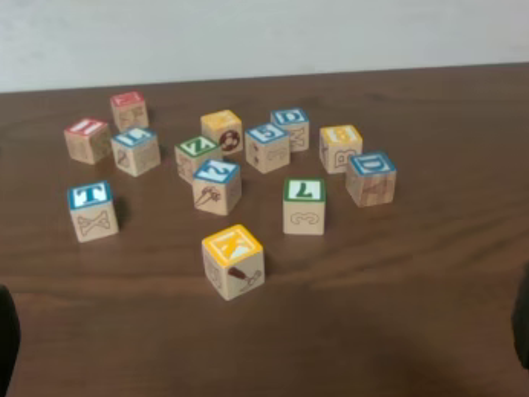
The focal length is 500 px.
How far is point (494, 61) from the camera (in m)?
0.645
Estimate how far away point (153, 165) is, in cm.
44.8
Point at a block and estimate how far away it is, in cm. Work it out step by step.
Pixel: (230, 249)
Endpoints: (221, 232), (247, 291)
Size in the image = sqrt((247 - 221)^2 + (291 - 232)^2) = 64 px
Actual size ≈ 4.1 cm
Distance from the camera = focal length * actual size / size in the image = 500 * 4.1 / 64 = 32.0 cm
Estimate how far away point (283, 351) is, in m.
0.281
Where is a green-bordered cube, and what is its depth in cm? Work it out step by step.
Pixel: (305, 191)
Endpoints: (304, 179), (304, 234)
Size in the image = 234 - 179 = 55 px
Actual size ≈ 4.0 cm
Distance from the camera = focal length * actual size / size in the image = 500 * 4.0 / 55 = 36.4 cm
